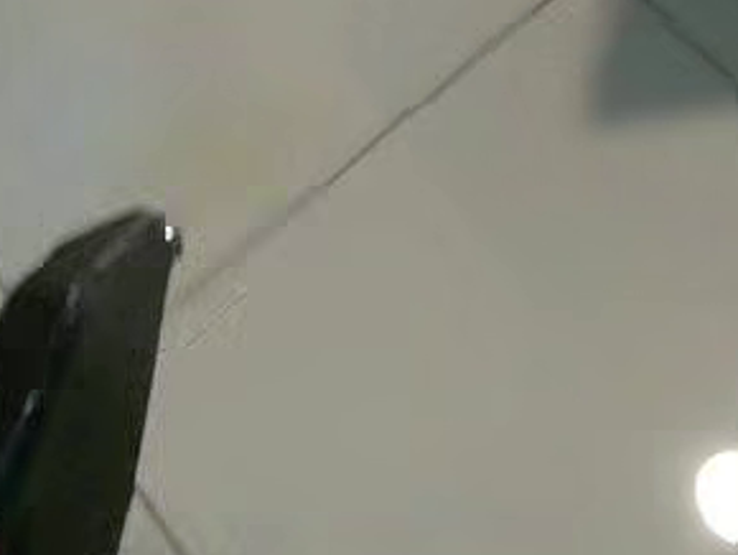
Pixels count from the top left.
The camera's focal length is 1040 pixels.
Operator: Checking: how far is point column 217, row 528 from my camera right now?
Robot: 84.3 cm
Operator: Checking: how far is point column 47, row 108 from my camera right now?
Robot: 92.9 cm
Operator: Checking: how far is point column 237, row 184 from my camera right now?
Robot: 89.3 cm
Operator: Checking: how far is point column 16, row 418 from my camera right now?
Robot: 7.8 cm
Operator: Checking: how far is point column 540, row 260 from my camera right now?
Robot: 84.9 cm
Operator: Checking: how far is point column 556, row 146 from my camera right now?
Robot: 86.5 cm
